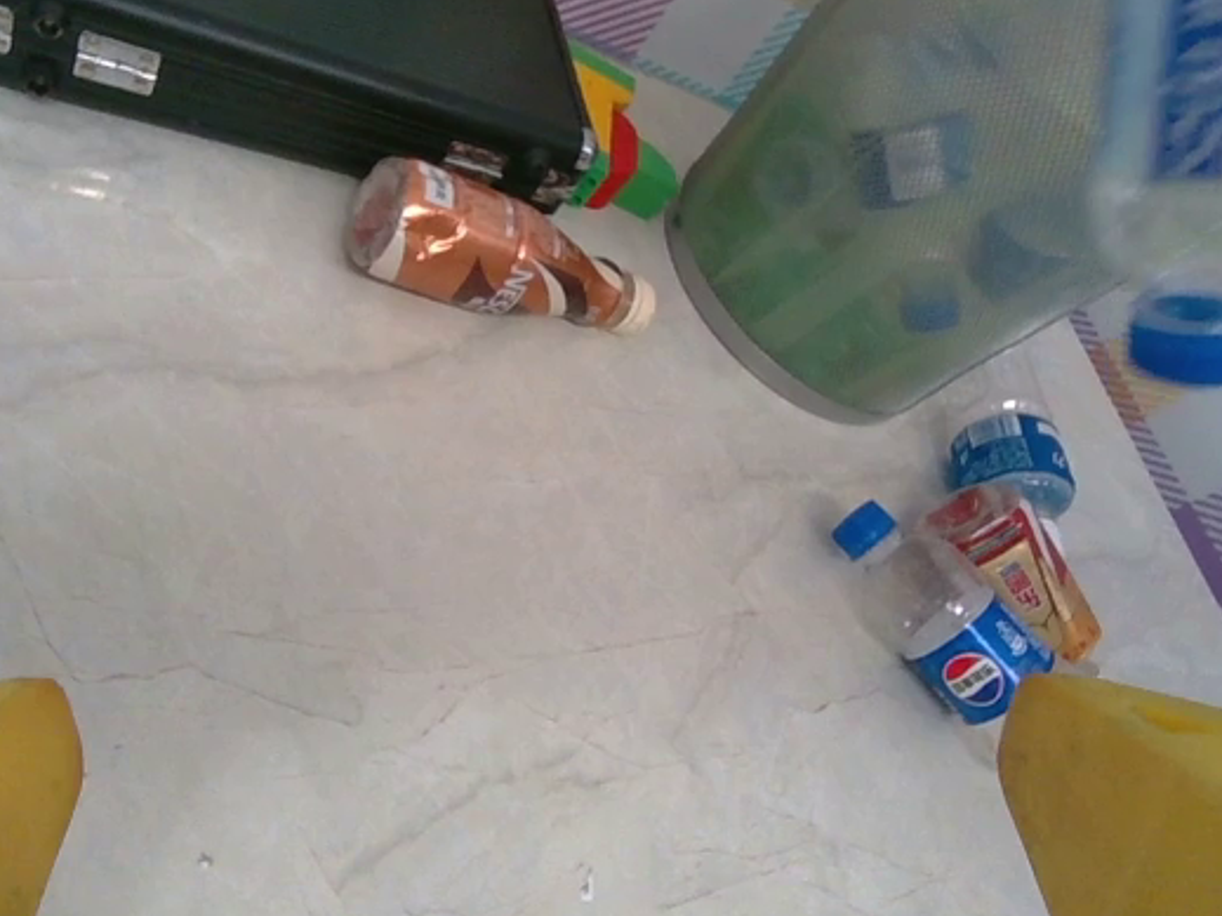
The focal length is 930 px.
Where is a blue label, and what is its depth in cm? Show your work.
Pixel: (975, 672)
Edge pixels: (941, 701), (1023, 627)
Size in pixels = sqrt((1023 - 941)^2 + (701 - 627)^2) = 110 px
Physical size: about 5.4 cm
Depth = focal length * physical size / size in pixels = 930 * 5.4 / 110 = 45.7 cm
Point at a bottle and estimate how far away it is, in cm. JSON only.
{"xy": [432, 234], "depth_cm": 40.1}
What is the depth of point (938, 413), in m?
0.634
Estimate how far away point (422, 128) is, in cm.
44.5
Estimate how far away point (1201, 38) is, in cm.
22.4
